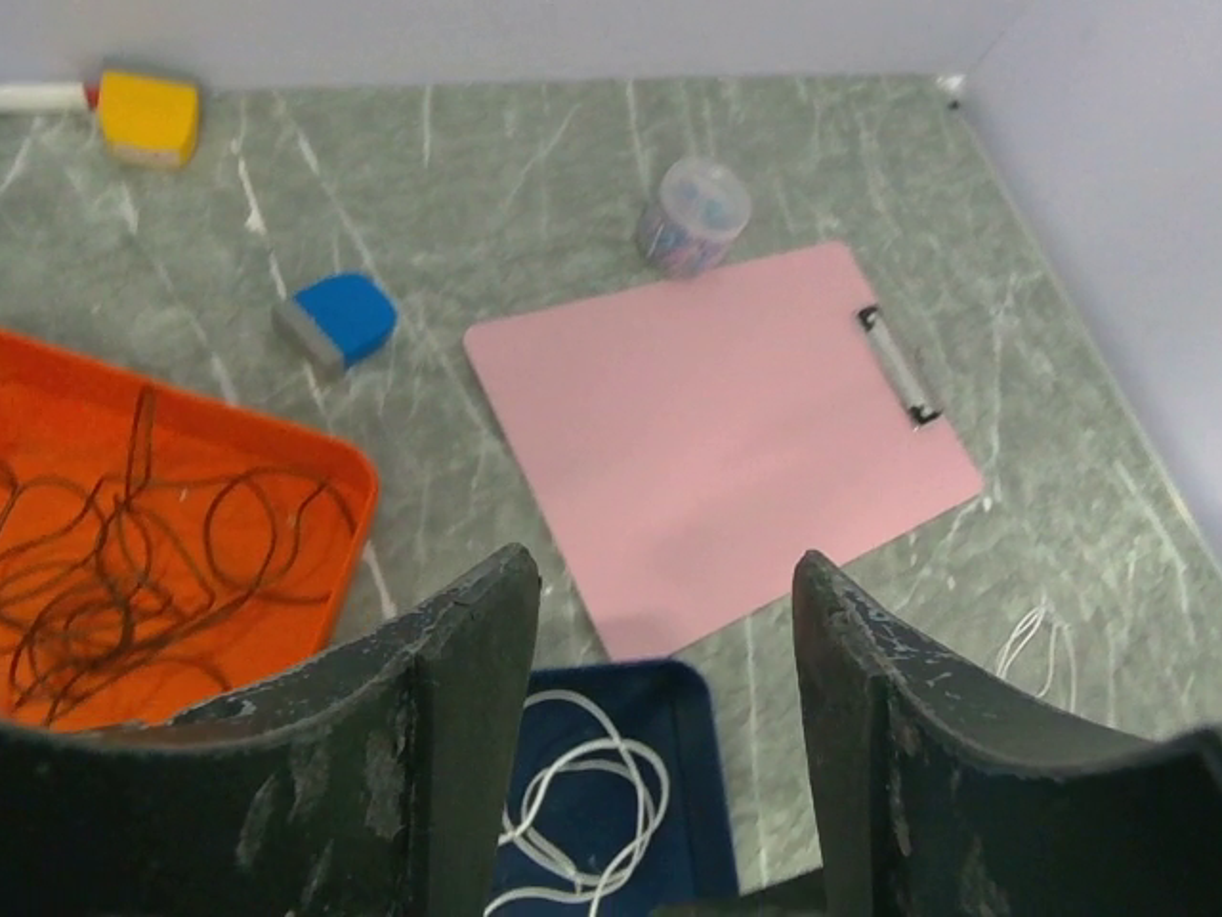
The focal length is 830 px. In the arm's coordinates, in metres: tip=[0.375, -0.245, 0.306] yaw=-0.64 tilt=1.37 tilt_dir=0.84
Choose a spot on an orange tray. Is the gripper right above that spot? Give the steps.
Orange tray: at (4, 402)
Where the gripper would land: (442, 749)
Error right in the picture ≈ -0.215 m
Error up in the picture ≈ 0.136 m
Picture right, in the arm's axes = (cos(yaw), sin(yaw)) = (cos(-0.64), sin(-0.64)) = (0.802, -0.597)
Picture up, in the arm's axes = (-sin(yaw), cos(yaw)) = (0.597, 0.802)
Move = error right × picture right + error up × picture up = -0.215 × (0.802, -0.597) + 0.136 × (0.597, 0.802) = (-0.091, 0.237) m
New position = tip + move = (0.375, -0.245) + (-0.091, 0.237) = (0.284, -0.008) m
Distance to move = √((-0.091)² + 0.237²) = 0.254 m
Lined up (within 0.02 m)? 0.254 ≥ 0.02, so no
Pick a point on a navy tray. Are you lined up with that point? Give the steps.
Navy tray: at (650, 696)
Where the gripper would land: (442, 749)
Error right in the picture ≈ 0.103 m
Error up in the picture ≈ 0.034 m
Picture right, in the arm's axes = (cos(yaw), sin(yaw)) = (cos(-0.64), sin(-0.64)) = (0.802, -0.597)
Picture up, in the arm's axes = (-sin(yaw), cos(yaw)) = (0.597, 0.802)
Move = error right × picture right + error up × picture up = 0.103 × (0.802, -0.597) + 0.034 × (0.597, 0.802) = (0.103, -0.034) m
New position = tip + move = (0.375, -0.245) + (0.103, -0.034) = (0.478, -0.279) m
Distance to move = √(0.103² + (-0.034)²) = 0.108 m
Lined up (within 0.02 m)? 0.108 ≥ 0.02, so no
